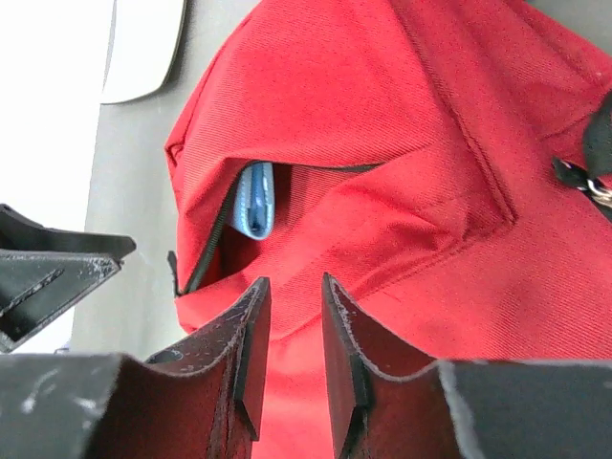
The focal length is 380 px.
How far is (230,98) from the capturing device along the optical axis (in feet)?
0.64

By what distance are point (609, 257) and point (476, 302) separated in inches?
2.20

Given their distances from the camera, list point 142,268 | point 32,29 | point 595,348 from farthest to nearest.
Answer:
1. point 32,29
2. point 142,268
3. point 595,348

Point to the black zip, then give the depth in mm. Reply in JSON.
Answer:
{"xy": [206, 254], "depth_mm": 236}

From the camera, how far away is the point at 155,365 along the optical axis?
0.07 metres

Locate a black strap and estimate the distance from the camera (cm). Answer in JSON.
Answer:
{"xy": [599, 143], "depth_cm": 15.8}

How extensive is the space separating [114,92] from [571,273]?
2.270 ft

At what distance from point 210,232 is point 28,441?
200mm

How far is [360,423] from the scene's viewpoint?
62 mm

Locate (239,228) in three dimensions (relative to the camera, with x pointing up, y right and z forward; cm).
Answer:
(0.3, -3.9, 22.0)

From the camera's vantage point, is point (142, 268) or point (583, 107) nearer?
point (583, 107)

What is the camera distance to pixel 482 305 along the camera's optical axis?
0.523 feet

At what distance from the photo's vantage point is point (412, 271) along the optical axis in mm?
175

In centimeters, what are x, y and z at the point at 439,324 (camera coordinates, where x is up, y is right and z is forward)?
(-4.1, 6.0, 16.7)

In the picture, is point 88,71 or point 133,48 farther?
point 88,71

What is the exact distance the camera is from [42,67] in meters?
0.67

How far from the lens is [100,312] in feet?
2.04

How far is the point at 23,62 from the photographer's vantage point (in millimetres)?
650

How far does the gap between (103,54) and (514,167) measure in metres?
0.83
